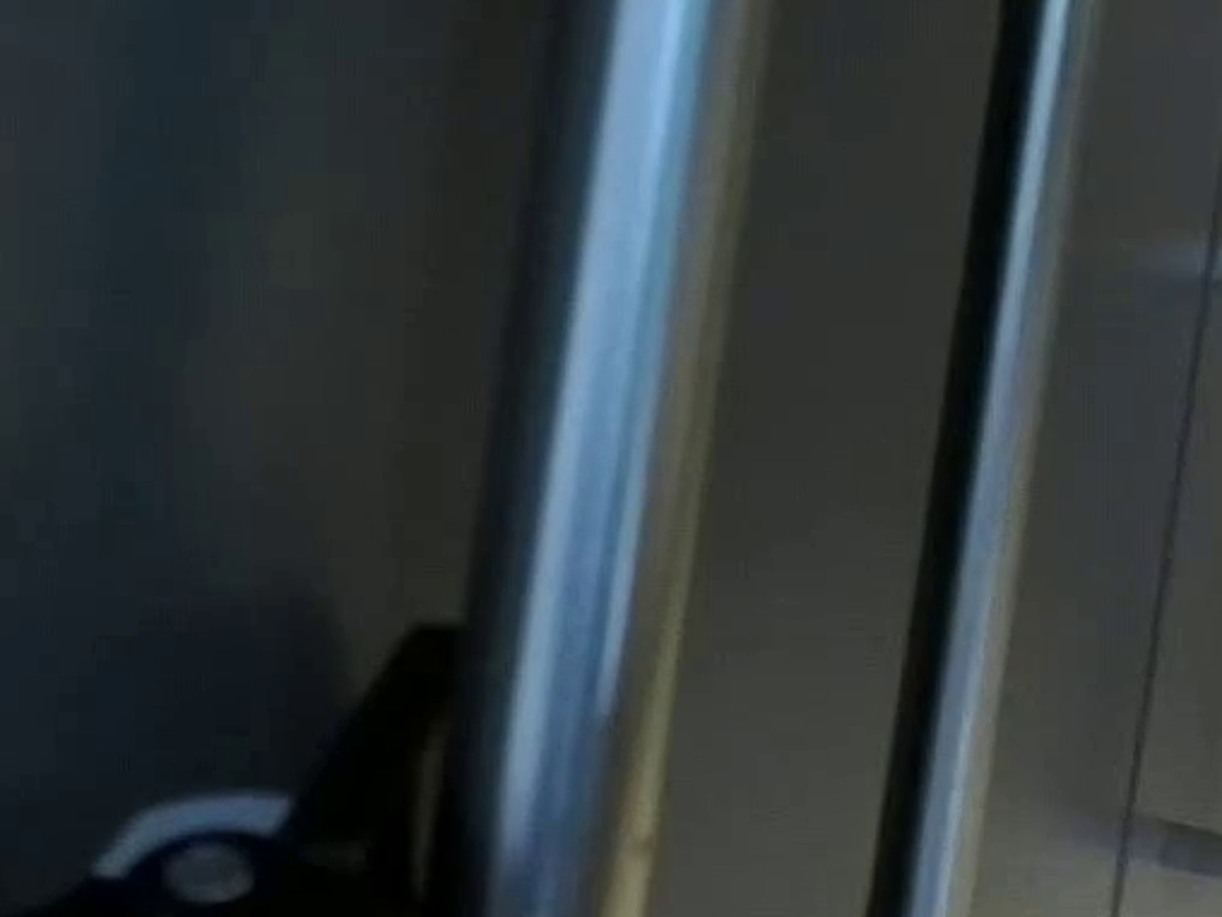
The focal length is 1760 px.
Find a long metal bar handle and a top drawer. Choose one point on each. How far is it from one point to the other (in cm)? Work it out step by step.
Long metal bar handle: at (619, 321), depth ≈ 13.2 cm
Top drawer: at (188, 196), depth ≈ 15.2 cm
Offset across the image ≈ 3.9 cm
Depth offset = 15.2 − 13.2 = 2.0 cm
Straight-line distance = √(offset across the image² + depth offset²) = √(3.9² + 2.0²) = 4.4 cm
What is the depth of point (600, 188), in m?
0.133
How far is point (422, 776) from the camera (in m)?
0.130
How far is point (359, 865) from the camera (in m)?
0.115
